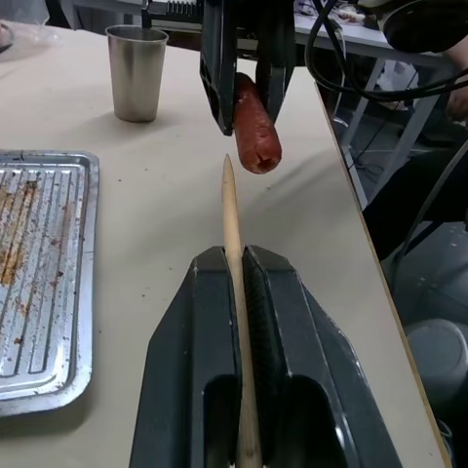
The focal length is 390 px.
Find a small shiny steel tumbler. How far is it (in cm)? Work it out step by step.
Position in the image: (136, 71)
Edge pixels: (110, 70), (161, 77)
Size in pixels = √((161 - 110)² + (77 - 70)²) = 51 px
True size ≈ 5.1 cm
Depth = focal length · true size / size in pixels = 390 · 5.1 / 51 = 39.0 cm
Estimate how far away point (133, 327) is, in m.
0.21
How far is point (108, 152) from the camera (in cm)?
35.8
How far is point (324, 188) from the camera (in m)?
0.35
